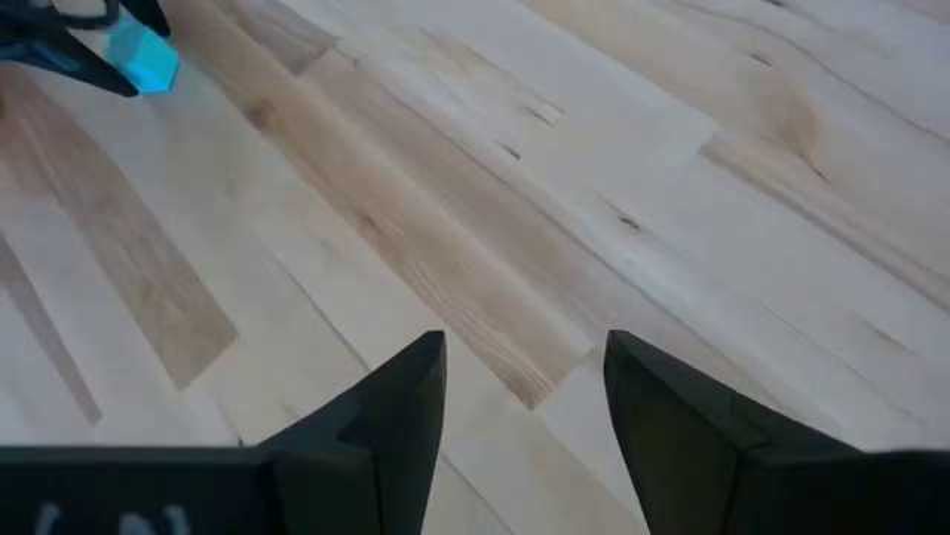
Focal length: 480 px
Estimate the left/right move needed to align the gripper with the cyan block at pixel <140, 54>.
Left by 249 millimetres
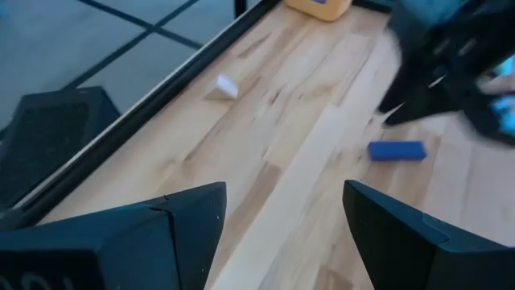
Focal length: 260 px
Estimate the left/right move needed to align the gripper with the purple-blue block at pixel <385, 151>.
Right by 167 millimetres
